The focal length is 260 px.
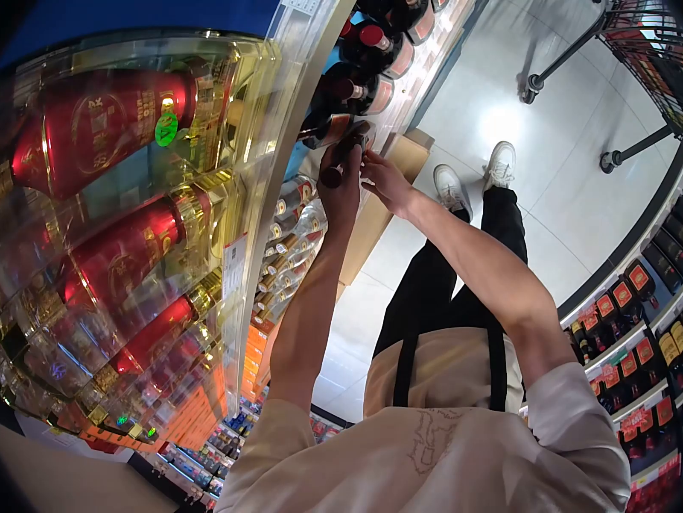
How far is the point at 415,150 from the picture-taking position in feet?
2.040

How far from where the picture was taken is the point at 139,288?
12.58 inches

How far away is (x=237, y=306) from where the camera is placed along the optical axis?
15.14 inches

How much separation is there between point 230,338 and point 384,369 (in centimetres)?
30.8

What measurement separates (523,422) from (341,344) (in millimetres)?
1828

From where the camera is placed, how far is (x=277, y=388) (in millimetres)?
332

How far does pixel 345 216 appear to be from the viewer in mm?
426

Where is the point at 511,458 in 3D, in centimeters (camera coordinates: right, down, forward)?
(16.8, 20.3, 16.0)

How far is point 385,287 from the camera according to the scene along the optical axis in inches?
56.16

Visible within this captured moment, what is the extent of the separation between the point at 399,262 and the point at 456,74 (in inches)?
36.89

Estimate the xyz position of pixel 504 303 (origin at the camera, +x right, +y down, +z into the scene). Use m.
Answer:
(0.191, 0.055, 0.263)

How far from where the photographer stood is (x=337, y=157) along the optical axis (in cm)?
43.9

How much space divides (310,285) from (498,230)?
54.7 cm

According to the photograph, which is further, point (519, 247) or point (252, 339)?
point (252, 339)

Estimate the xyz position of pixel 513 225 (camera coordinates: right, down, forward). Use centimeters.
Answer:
(46.4, -8.4, 59.9)

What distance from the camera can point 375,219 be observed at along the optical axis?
2.588 feet

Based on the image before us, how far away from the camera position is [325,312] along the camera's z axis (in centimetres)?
40.7

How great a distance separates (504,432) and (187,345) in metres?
0.499

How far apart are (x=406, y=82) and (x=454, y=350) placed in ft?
1.897
